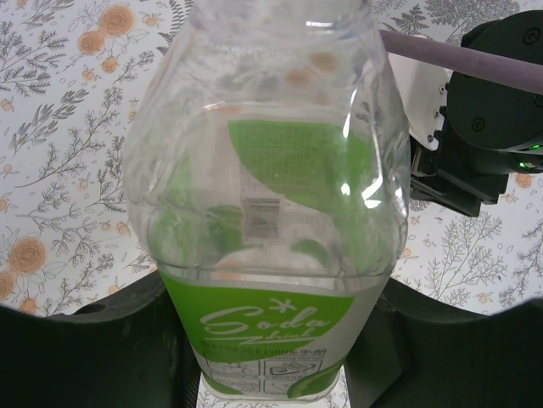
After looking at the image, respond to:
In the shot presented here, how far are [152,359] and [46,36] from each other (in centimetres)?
46.5

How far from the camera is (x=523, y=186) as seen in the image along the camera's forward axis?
0.38 meters

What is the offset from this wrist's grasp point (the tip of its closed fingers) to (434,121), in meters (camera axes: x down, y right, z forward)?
(-0.079, 0.120, 0.091)

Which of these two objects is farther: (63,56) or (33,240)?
(63,56)

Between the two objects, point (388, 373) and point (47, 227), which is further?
point (47, 227)

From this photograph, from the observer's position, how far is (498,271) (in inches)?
14.39

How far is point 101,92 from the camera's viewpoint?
1.274 ft

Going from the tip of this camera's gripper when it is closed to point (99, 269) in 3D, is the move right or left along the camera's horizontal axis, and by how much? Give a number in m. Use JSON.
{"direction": "left", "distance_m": 0.185}

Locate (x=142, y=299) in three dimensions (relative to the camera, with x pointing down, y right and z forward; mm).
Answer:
(23, -31, 82)

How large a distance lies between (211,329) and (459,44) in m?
0.46

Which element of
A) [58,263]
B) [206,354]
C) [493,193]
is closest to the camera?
[206,354]

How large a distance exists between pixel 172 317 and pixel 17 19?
0.49 m

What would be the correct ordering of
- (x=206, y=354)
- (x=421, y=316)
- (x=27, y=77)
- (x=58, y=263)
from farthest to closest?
(x=27, y=77) → (x=58, y=263) → (x=206, y=354) → (x=421, y=316)

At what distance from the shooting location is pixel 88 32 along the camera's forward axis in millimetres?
398

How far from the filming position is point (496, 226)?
0.37 metres

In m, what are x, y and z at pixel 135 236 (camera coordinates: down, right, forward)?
(0.035, -0.147, 0.367)

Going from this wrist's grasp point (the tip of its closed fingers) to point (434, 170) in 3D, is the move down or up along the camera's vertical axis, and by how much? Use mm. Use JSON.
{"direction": "up", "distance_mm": 44}

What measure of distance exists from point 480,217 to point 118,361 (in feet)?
1.35

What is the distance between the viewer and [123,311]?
0.240ft

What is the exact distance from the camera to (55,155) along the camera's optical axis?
14.85 inches

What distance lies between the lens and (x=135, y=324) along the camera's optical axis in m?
0.07

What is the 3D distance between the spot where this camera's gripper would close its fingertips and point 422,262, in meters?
0.28

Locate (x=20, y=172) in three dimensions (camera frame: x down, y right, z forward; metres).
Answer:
(-0.037, -0.282, 0.374)

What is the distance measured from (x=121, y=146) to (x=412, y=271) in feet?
1.17

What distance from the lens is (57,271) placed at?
360 millimetres

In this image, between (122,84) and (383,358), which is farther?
(122,84)

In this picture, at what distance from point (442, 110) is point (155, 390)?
25.2 cm
